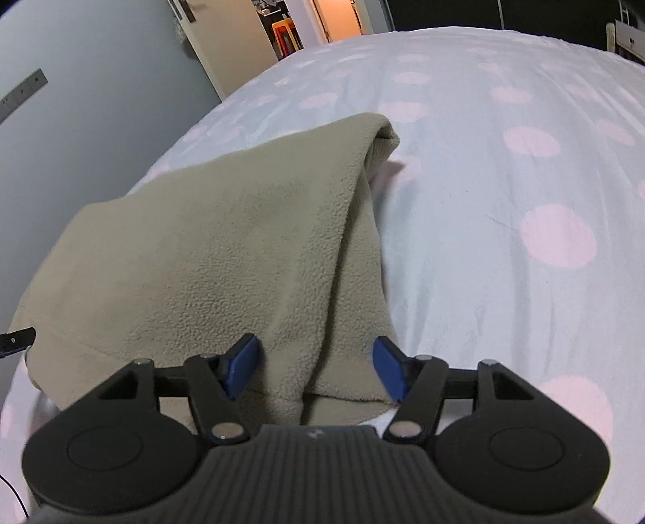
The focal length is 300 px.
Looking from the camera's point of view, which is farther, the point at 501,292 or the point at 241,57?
the point at 241,57

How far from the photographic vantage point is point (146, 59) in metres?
0.939

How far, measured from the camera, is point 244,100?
1.972 feet

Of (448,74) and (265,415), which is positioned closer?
(265,415)

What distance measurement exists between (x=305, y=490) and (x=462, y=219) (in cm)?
21.8

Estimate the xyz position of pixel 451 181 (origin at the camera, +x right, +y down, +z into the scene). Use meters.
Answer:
(0.114, -0.078, 0.240)

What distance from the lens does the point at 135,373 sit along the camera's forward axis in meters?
0.077

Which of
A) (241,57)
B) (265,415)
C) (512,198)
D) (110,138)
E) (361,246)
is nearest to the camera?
(265,415)

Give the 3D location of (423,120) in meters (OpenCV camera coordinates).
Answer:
(0.121, -0.179, 0.315)

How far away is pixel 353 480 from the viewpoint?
0.143 feet

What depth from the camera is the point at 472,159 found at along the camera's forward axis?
0.821 ft

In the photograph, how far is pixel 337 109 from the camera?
1.302 feet

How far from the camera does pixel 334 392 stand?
139 mm

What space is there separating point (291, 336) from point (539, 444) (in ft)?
0.360

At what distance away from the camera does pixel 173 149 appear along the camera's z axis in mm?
554

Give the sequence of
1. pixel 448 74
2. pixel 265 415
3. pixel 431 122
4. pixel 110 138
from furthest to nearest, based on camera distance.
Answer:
pixel 110 138 > pixel 448 74 > pixel 431 122 > pixel 265 415

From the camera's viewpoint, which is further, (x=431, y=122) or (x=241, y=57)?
(x=241, y=57)

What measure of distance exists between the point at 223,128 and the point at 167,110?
940 millimetres

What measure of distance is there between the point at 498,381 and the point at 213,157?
18.39 inches

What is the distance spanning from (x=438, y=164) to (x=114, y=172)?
1.263 meters

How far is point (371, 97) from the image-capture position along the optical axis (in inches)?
15.52

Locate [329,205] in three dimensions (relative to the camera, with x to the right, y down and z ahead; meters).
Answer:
(0.004, -0.034, 0.158)

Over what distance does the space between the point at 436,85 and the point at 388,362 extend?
43.6cm
